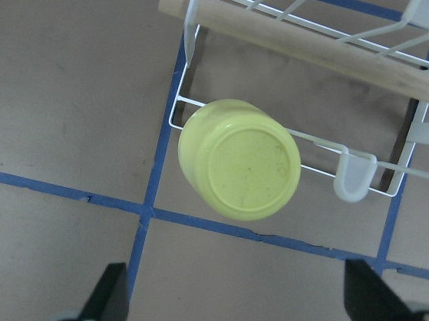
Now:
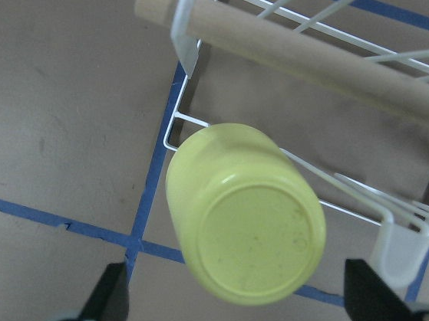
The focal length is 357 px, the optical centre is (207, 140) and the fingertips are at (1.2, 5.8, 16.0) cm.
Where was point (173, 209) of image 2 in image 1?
[185, 161]
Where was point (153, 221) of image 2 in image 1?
[162, 191]
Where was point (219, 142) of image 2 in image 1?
[218, 108]
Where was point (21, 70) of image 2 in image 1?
[43, 66]
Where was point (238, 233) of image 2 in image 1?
[236, 165]
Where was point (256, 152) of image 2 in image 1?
[247, 111]
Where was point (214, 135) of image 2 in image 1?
[214, 105]
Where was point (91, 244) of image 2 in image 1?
[110, 213]
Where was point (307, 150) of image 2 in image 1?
[290, 123]
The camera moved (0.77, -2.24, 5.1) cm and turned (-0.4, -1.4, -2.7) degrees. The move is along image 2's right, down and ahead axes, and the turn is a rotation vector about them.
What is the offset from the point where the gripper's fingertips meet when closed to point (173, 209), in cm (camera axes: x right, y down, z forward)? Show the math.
In image 1: (185, 161)
Lens distortion: small
Without the rotation = (185, 161) rotated by (0.4, 1.4, 2.7) degrees = (193, 158)
Shift in y = 158 − 209 = -51 px
Pixels from centre = 158 − 140 = 18 px
Depth = (focal length × move down − pixels from centre × move ahead) ÷ shift = (357 × (-2.24) − 18 × 5.1) ÷ (-51) = (-799.68 − 91.8) ÷ (-51) = -891.48 ÷ (-51) = 17.5 cm
Right of the camera = (x − centre x) × depth ÷ focal length = (173 − 207) × 17.5 ÷ 357 = -1.7 cm
Down from the camera = (y − centre y) × depth ÷ focal length = (209 − 140) × 17.5 ÷ 357 = 3.4 cm
Offset = (right, down, depth) − fingertips = (-1.7, 3.4, 17.5) − (1.2, 5.8, 16.0) = (-2.9, -2.4, 1.5) cm
If I closed now, would that point be between the fingertips? no
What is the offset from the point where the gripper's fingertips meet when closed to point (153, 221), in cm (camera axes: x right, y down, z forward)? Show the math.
In image 1: (162, 191)
Lens distortion: small
Without the rotation = (162, 191) rotated by (0.4, 1.4, 2.7) degrees = (169, 186)
Shift in y = 186 − 221 = -35 px
Pixels from centre = 186 − 140 = 46 px
Depth = (focal length × move down − pixels from centre × move ahead) ÷ shift = (357 × (-2.24) − 46 × 5.1) ÷ (-35) = (-799.68 − 234.6) ÷ (-35) = -1034.28 ÷ (-35) = 29.6 cm
Right of the camera = (x − centre x) × depth ÷ focal length = (153 − 207) × 29.6 ÷ 357 = -4.5 cm
Down from the camera = (y − centre y) × depth ÷ focal length = (221 − 140) × 29.6 ÷ 357 = 6.7 cm
Offset = (right, down, depth) − fingertips = (-4.5, 6.7, 29.6) − (1.2, 5.8, 16.0) = (-5.7, 0.9, 13.6) cm
If I closed now, would that point be between the fingertips? no
